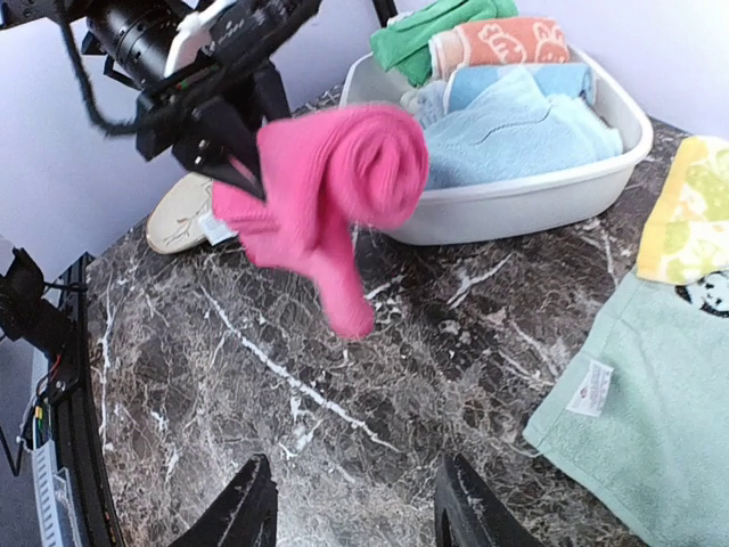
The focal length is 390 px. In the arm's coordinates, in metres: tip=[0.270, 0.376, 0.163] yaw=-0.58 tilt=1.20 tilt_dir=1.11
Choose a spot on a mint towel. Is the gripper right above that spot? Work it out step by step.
Mint towel: pixel (652, 456)
Spot straight below the gripper: (429, 520)
Error right in the image ≈ 0.142 m
Error up in the image ≈ 0.008 m
Image right, in the arm's axes = (cos(yaw), sin(yaw)) = (cos(-0.58), sin(-0.58)) = (0.836, -0.548)
Image up, in the arm's axes = (-sin(yaw), cos(yaw)) = (0.548, 0.836)
Move = error right × image right + error up × image up = 0.142 × (0.836, -0.548) + 0.008 × (0.548, 0.836) = (0.123, -0.071) m
Target = tip + move = (0.270, 0.376) + (0.123, -0.071) = (0.393, 0.305) m
Distance to move = √(0.123² + (-0.071)²) = 0.142 m
Lined up (within 0.02 m)? 0.142 ≥ 0.02, so no
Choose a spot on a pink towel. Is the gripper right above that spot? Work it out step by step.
Pink towel: pixel (337, 168)
Spot straight below the gripper: (429, 520)
Error right in the image ≈ -0.001 m
Error up in the image ≈ 0.113 m
Image right, in the arm's axes = (cos(yaw), sin(yaw)) = (cos(-0.58), sin(-0.58)) = (0.836, -0.548)
Image up, in the arm's axes = (-sin(yaw), cos(yaw)) = (0.548, 0.836)
Move = error right × image right + error up × image up = -0.001 × (0.836, -0.548) + 0.113 × (0.548, 0.836) = (0.061, 0.095) m
Target = tip + move = (0.270, 0.376) + (0.061, 0.095) = (0.331, 0.471) m
Distance to move = √(0.061² + 0.095²) = 0.113 m
Lined up (within 0.02 m)? 0.113 ≥ 0.02, so no
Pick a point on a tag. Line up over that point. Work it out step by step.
Tag: pixel (600, 378)
Spot straight below the gripper: (429, 520)
Error right in the image ≈ 0.112 m
Error up in the image ≈ 0.057 m
Image right, in the arm's axes = (cos(yaw), sin(yaw)) = (cos(-0.58), sin(-0.58)) = (0.836, -0.548)
Image up, in the arm's axes = (-sin(yaw), cos(yaw)) = (0.548, 0.836)
Move = error right × image right + error up × image up = 0.112 × (0.836, -0.548) + 0.057 × (0.548, 0.836) = (0.125, -0.014) m
Target = tip + move = (0.270, 0.376) + (0.125, -0.014) = (0.395, 0.362) m
Distance to move = √(0.125² + (-0.014)²) = 0.126 m
Lined up before the move (within 0.02 m)? 0.126 ≥ 0.02, so no
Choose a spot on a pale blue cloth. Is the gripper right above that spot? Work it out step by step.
Pale blue cloth: pixel (515, 133)
Spot straight below the gripper: (429, 520)
Error right in the image ≈ 0.109 m
Error up in the image ≈ 0.231 m
Image right, in the arm's axes = (cos(yaw), sin(yaw)) = (cos(-0.58), sin(-0.58)) = (0.836, -0.548)
Image up, in the arm's axes = (-sin(yaw), cos(yaw)) = (0.548, 0.836)
Move = error right × image right + error up × image up = 0.109 × (0.836, -0.548) + 0.231 × (0.548, 0.836) = (0.218, 0.133) m
Target = tip + move = (0.270, 0.376) + (0.218, 0.133) = (0.488, 0.509) m
Distance to move = √(0.218² + 0.133²) = 0.255 m
Lined up (within 0.02 m)? 0.255 ≥ 0.02, so no
